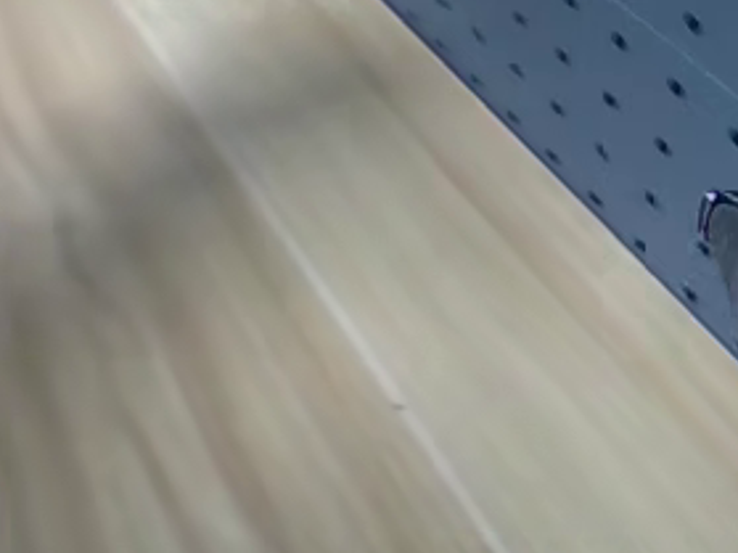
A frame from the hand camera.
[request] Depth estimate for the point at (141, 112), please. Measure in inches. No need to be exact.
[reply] 16
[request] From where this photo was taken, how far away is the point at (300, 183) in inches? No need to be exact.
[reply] 15
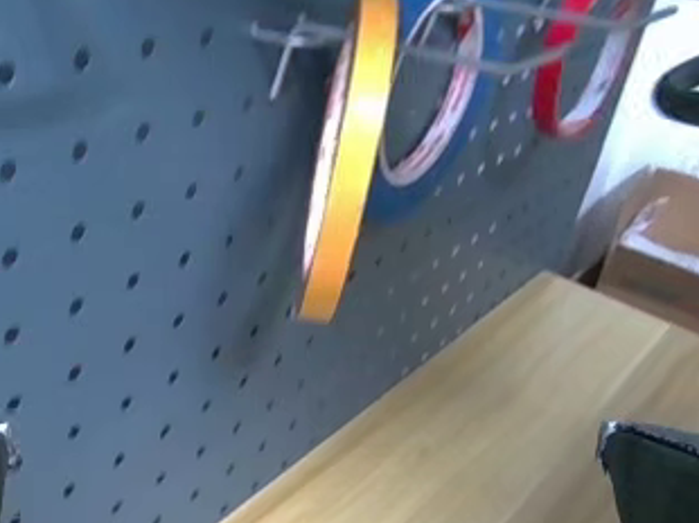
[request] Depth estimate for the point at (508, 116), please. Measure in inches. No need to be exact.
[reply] 19
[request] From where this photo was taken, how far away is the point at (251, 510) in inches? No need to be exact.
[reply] 16
